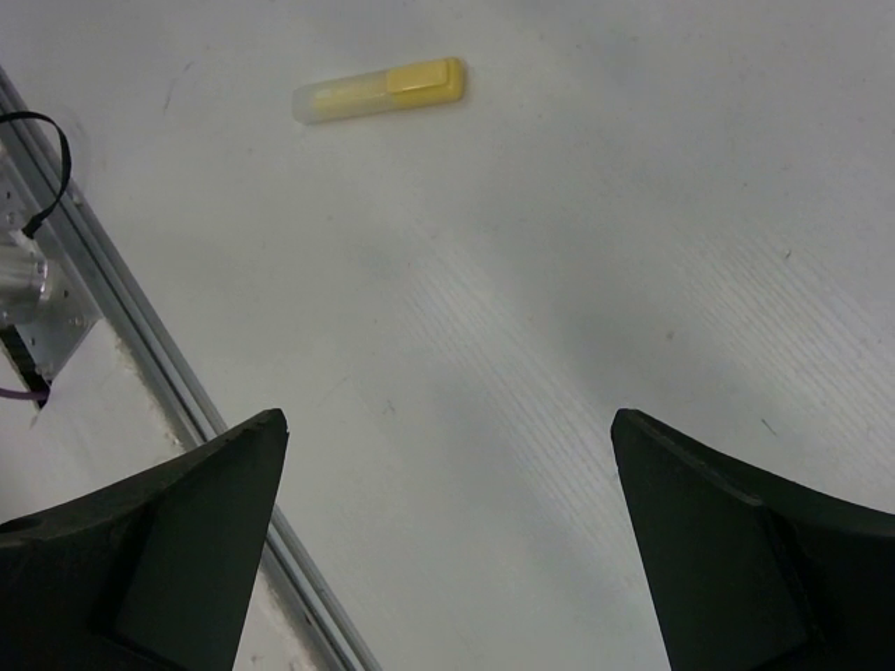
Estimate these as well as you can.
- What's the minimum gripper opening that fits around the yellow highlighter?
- Approximately 2.3 centimetres
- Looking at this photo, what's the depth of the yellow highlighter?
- Approximately 31.2 centimetres
